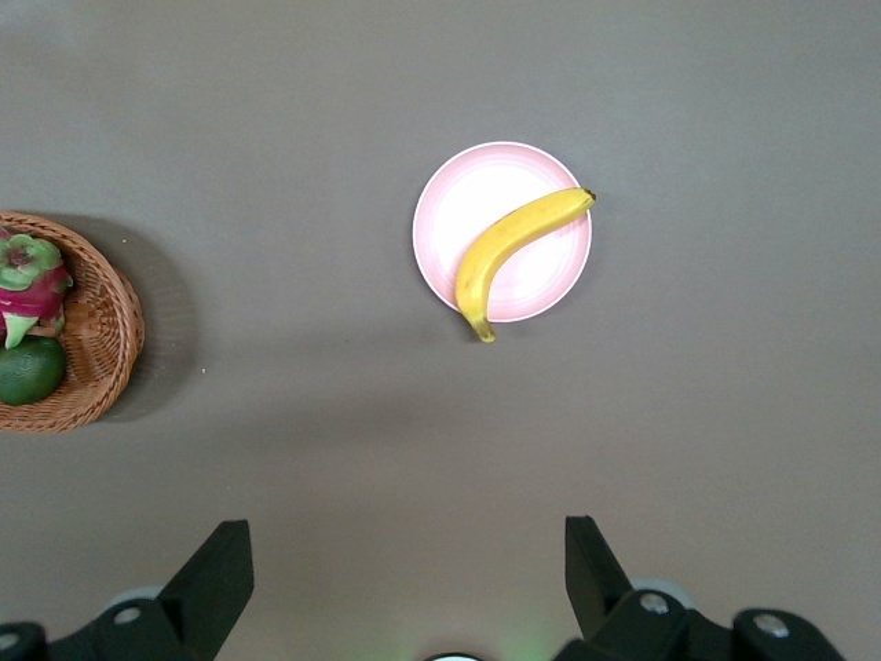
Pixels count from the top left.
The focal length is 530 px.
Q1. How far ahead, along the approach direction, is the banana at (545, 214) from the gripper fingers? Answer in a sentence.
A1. The axial distance from the jaws to the banana at (545, 214) is 16.1 inches.

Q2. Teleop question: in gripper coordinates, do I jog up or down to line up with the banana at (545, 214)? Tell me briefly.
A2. Move the gripper up.

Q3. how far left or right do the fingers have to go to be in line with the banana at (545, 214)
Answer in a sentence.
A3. Relative to the jaws, the side-to-side position of the banana at (545, 214) is 4.7 inches right.

